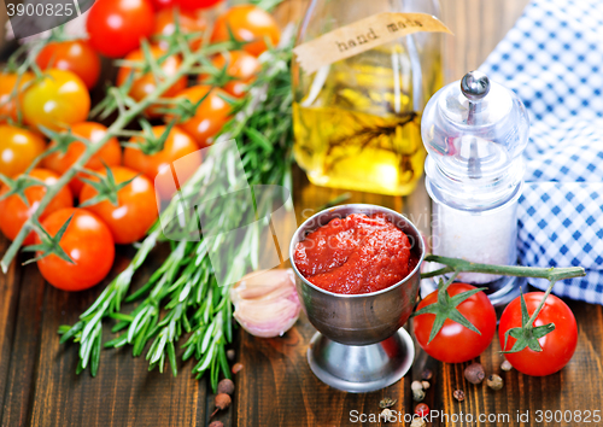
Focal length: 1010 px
(1) I'd like to know the width of the cherry tomato at column 549, row 343. Give it in centimetres.
Solution: Around 3.2 centimeters, I'd say.
(2) How big is the stainless steel egg cup at column 359, row 317 along its longest side, in centimetres?
Solution: 7.2 centimeters.
(3) Exceeds 1.6 centimeters in width: the garlic clove at column 265, row 302?
Solution: yes
(4) how long the green vine stem at column 501, row 269 is, in centimetres?
Solution: Around 6.2 centimeters, longest side.
(5) Teleop here, how wide is the pepper grinder at column 476, row 175 so I can set the jaws, in centimetres?
Solution: Close to 3.8 centimeters.
(6) Tell me how far into the scene the garlic clove at column 265, row 302 sits, measured from the camera. Give it in centimetres.
Solution: About 41.9 centimeters from the camera.
(7) How far does the camera sit from the pepper grinder at column 476, row 175, in centimetres?
Solution: Roughly 39.4 centimeters from the viewpoint.
(8) What is the depth value of the stainless steel egg cup at column 359, row 317, in centimetres?
Solution: Around 37.3 centimeters.
